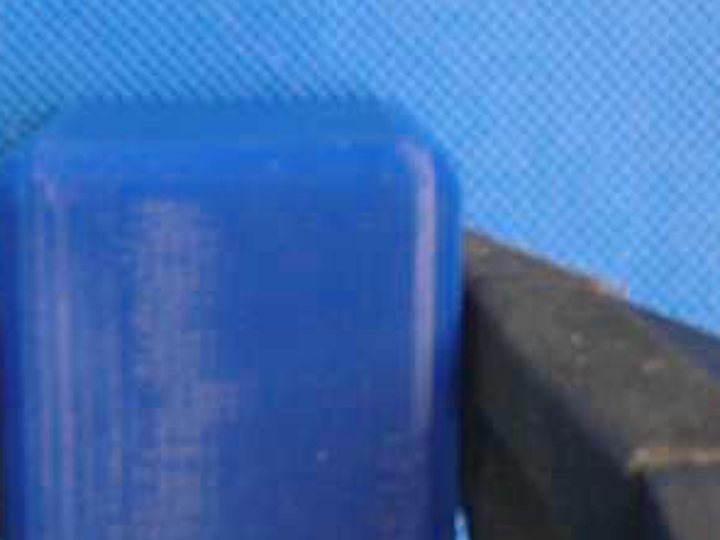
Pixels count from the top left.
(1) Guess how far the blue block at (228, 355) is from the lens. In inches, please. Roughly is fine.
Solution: Its depth is about 5 in.
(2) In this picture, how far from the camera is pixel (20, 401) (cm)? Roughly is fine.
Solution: Depth: 12 cm.
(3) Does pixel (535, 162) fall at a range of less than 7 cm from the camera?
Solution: No.
